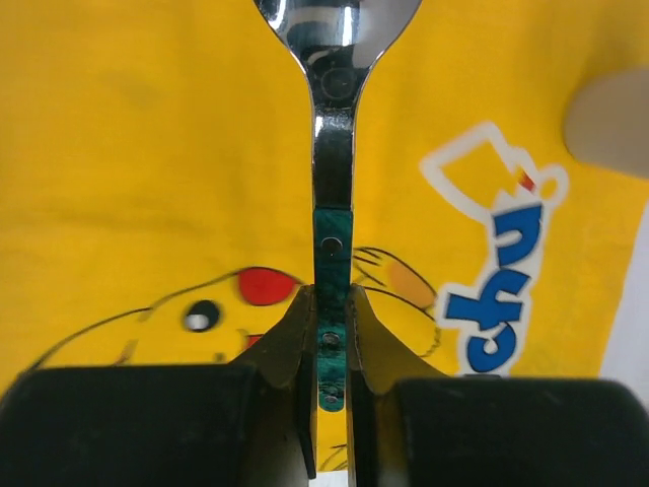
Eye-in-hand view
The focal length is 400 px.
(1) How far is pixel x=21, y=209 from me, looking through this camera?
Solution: 22.2 cm.
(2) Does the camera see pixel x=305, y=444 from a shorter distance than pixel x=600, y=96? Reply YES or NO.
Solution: YES.
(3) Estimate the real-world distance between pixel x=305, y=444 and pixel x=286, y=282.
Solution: 17.6 cm.
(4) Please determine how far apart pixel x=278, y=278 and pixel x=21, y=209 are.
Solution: 15.2 cm.
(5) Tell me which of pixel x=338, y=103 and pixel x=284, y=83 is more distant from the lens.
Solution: Pixel x=284, y=83.
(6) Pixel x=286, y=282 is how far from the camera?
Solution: 26.3 cm.
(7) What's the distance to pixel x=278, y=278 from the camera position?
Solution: 26.1 cm.
